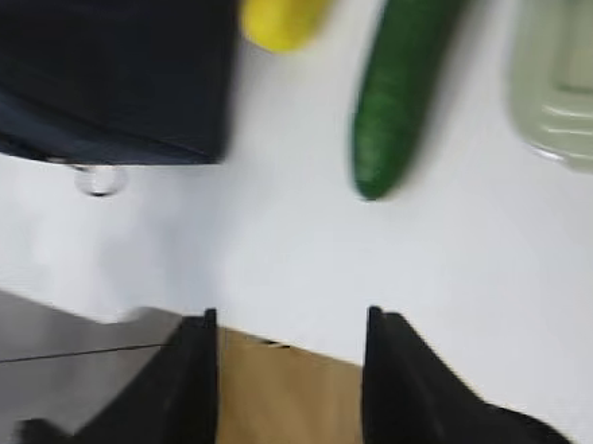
What's the z-distance of the surface at x=268, y=295 from the camera? In m, please. Just the number. 0.439
Need depth of the surface at x=264, y=201 from the camera. In m, please. Just the number. 0.445
Estimate how far the surface at x=268, y=295 lies from the surface at x=302, y=213 in the physical scene. In m, please. Just the number. 0.061
